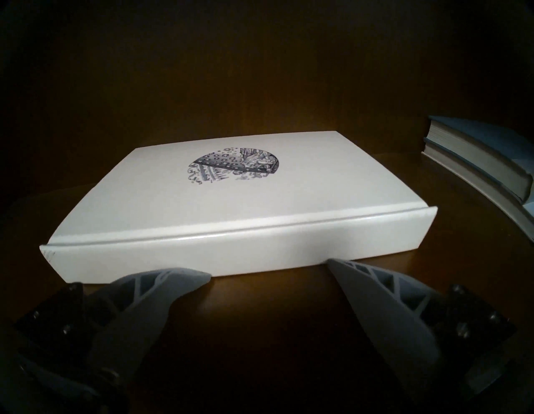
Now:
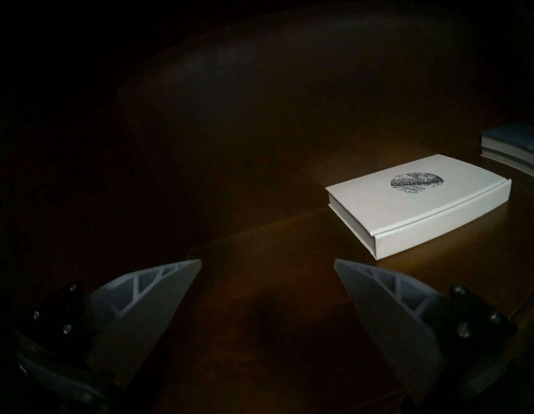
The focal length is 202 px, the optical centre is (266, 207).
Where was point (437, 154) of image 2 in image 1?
[333, 130]
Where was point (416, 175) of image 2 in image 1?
[250, 154]
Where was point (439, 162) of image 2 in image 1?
[315, 142]
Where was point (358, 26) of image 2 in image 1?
out of view
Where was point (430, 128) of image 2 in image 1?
[328, 84]
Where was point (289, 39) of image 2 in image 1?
out of view
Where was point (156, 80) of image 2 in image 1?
out of view
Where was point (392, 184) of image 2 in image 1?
[198, 160]
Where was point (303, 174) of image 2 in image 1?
[105, 125]
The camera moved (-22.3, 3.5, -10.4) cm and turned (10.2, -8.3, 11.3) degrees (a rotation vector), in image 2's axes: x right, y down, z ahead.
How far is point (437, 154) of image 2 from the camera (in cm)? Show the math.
Same point in image 1: (333, 130)
Lens distortion: too large to triangulate
Depth by eye ≈ 33.7 cm
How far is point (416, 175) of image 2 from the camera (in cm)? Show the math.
Same point in image 1: (250, 154)
Lens distortion: too large to triangulate
Depth by eye ≈ 28.3 cm
